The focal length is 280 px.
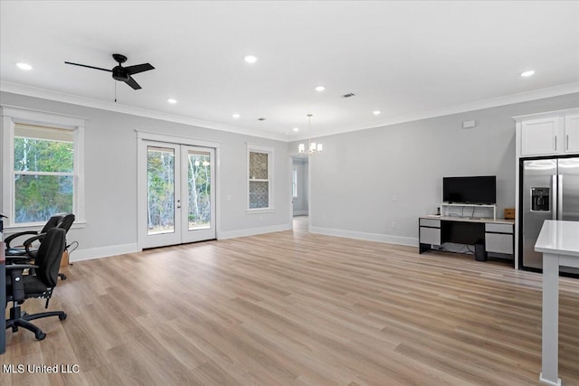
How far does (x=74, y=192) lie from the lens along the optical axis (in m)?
5.27

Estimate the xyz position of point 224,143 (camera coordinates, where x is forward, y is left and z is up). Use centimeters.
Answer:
(752, 171, 131)

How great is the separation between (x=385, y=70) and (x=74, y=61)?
4.21m

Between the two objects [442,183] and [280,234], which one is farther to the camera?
[280,234]

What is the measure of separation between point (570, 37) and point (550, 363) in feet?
11.2

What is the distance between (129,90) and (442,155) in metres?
6.15

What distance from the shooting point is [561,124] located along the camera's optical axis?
14.2 feet

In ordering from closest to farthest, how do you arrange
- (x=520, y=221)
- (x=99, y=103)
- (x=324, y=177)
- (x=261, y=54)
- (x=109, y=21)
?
(x=109, y=21) → (x=261, y=54) → (x=520, y=221) → (x=99, y=103) → (x=324, y=177)

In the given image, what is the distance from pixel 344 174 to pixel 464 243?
3.24 metres

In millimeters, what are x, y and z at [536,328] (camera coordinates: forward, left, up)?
(2570, -2224, -1224)

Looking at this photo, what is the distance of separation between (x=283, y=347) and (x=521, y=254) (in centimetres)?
447

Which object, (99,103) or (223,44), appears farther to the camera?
(99,103)

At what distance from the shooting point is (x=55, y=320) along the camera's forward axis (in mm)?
2846

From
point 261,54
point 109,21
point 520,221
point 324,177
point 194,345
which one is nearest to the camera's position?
point 194,345

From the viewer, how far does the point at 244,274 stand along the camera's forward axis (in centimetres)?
434

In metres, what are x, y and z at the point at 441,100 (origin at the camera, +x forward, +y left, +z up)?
(5.41, -2.88, 1.75)

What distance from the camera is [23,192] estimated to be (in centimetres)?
479

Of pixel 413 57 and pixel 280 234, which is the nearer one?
pixel 413 57

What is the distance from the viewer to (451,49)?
344 cm

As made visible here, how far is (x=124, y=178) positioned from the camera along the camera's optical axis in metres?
5.80

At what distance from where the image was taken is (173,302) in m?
3.28

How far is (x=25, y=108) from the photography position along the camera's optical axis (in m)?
4.70

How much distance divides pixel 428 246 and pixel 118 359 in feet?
18.5
